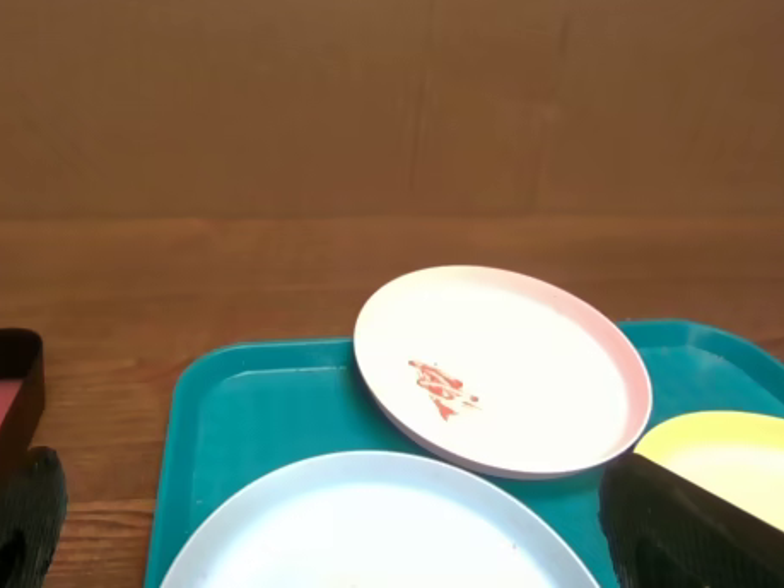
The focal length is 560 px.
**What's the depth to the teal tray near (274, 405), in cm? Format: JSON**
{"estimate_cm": 34.9}

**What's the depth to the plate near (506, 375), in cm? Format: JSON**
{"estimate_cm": 37.2}

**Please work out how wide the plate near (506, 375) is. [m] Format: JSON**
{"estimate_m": 0.179}

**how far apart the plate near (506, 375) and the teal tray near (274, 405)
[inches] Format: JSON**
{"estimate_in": 6.1}

